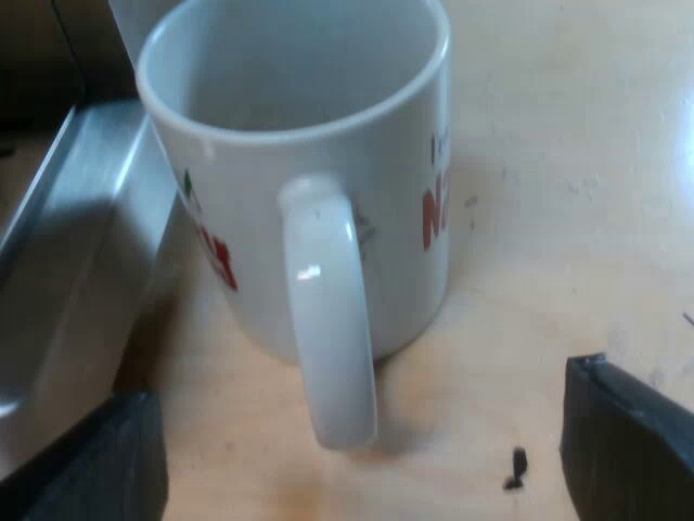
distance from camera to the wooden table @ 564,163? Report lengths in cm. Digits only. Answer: 27.4
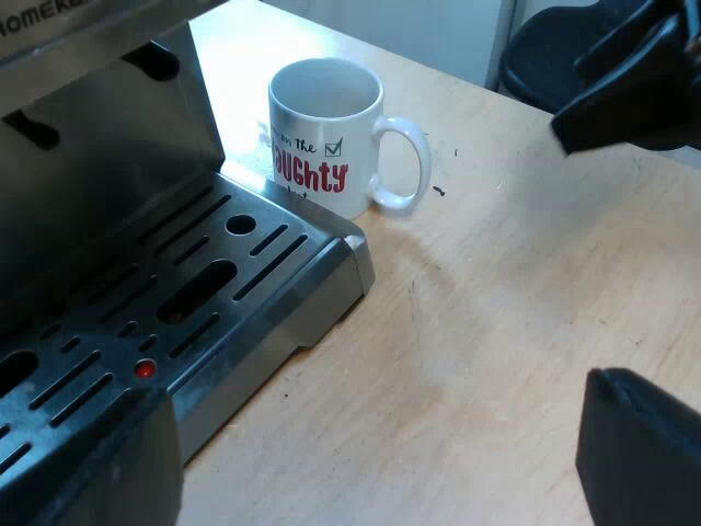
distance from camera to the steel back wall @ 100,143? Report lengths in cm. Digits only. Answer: 36.5
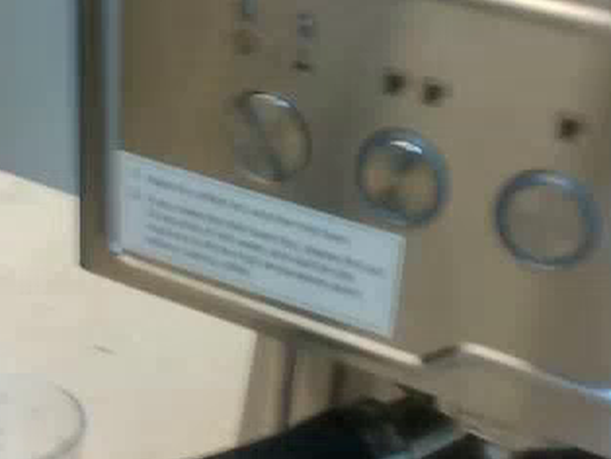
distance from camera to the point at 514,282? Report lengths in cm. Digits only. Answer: 23.6
